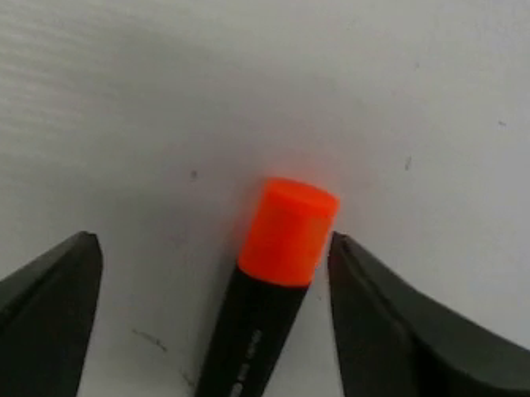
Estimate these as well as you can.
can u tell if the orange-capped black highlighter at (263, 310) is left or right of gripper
right

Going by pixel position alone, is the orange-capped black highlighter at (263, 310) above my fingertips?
no

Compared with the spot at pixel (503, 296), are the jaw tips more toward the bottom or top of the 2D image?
top

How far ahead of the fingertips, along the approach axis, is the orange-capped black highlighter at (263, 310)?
roughly 18 mm

